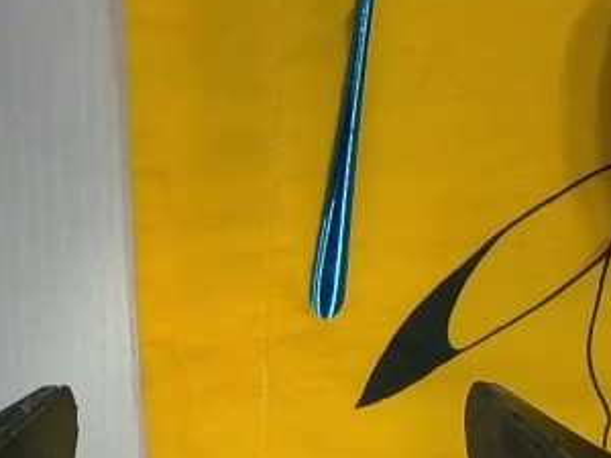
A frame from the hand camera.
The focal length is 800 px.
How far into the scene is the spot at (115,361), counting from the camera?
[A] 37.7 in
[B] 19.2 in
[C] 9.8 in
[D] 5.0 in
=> C
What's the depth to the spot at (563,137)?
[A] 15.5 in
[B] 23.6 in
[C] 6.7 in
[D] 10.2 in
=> D
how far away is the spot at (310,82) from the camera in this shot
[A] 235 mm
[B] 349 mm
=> A
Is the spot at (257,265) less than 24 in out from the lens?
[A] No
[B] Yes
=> B
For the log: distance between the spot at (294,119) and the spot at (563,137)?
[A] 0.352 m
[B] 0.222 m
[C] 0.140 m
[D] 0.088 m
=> D
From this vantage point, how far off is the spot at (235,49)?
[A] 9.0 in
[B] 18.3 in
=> A
